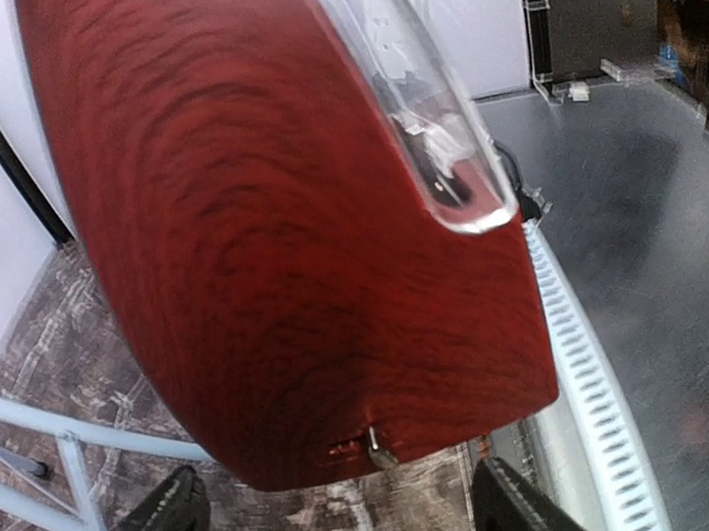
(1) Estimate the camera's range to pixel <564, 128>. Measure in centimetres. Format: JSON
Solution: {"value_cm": 53.5}
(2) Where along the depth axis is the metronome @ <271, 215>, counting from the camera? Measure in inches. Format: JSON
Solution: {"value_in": 2.7}
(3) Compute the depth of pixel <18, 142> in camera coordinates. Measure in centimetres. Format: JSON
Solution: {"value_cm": 63.5}
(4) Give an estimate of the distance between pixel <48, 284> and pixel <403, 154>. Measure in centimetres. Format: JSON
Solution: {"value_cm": 79.1}
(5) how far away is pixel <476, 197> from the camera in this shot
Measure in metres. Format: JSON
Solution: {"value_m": 0.078}
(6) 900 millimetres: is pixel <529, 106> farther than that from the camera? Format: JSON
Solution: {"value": false}
